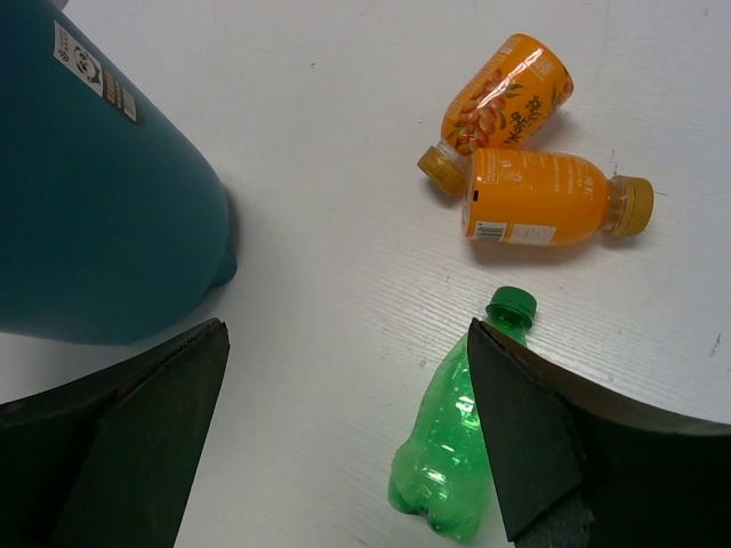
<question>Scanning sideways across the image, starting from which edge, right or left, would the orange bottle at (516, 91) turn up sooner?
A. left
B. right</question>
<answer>B</answer>
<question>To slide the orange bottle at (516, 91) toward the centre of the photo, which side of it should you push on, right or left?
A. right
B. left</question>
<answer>A</answer>
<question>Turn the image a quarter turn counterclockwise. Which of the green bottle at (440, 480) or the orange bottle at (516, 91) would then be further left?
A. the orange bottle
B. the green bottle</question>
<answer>A</answer>
